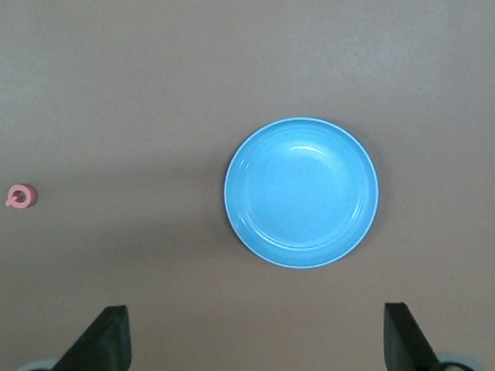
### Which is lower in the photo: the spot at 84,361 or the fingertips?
the spot at 84,361

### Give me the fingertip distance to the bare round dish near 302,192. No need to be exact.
0.41 metres

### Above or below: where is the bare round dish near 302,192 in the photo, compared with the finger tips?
above

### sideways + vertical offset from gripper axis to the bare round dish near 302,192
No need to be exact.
right 0.04 metres and down 0.04 metres

